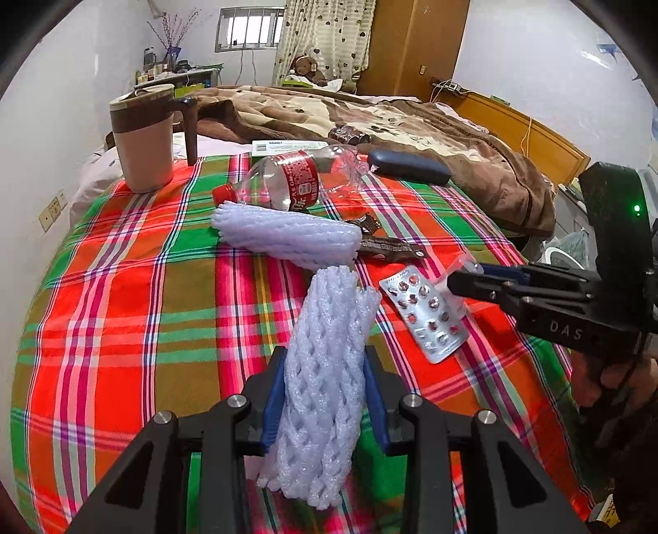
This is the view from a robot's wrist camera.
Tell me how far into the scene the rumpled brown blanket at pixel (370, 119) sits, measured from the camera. ~95.1 cm
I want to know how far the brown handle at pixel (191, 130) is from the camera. ~22.2 cm
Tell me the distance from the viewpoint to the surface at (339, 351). ~10.3 cm
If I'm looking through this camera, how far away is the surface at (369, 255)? ~20.4 cm
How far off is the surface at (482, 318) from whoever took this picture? ~18.7 cm
